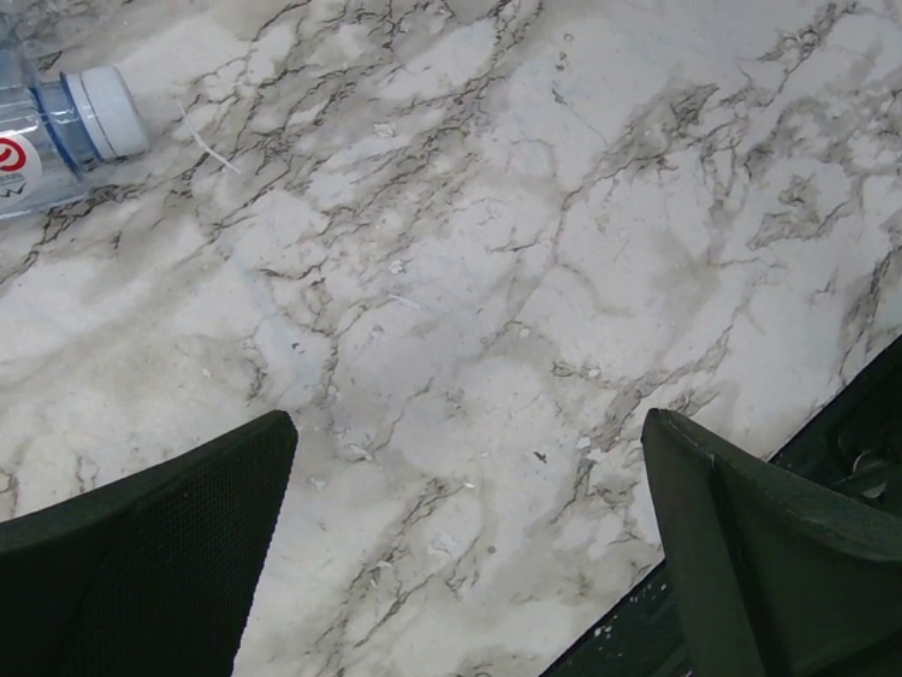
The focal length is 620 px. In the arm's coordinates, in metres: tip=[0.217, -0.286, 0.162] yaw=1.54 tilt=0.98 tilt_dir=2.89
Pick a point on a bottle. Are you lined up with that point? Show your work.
Bottle: pixel (2, 135)
Spot straight below the gripper: (377, 408)
Error right in the picture ≈ -0.136 m
Error up in the picture ≈ 0.095 m
Picture right, in the arm's axes = (cos(yaw), sin(yaw)) = (cos(1.54), sin(1.54)) = (0.031, 1.000)
Picture up, in the arm's axes = (-sin(yaw), cos(yaw)) = (-1.000, 0.031)
Move = error right × picture right + error up × picture up = -0.136 × (0.031, 1.000) + 0.095 × (-1.000, 0.031) = (-0.099, -0.133) m
Target = tip + move = (0.217, -0.286) + (-0.099, -0.133) = (0.118, -0.419) m
Distance to move = √((-0.099)² + (-0.133)²) = 0.166 m
Lined up (within 0.02 m)? 0.166 ≥ 0.02, so no
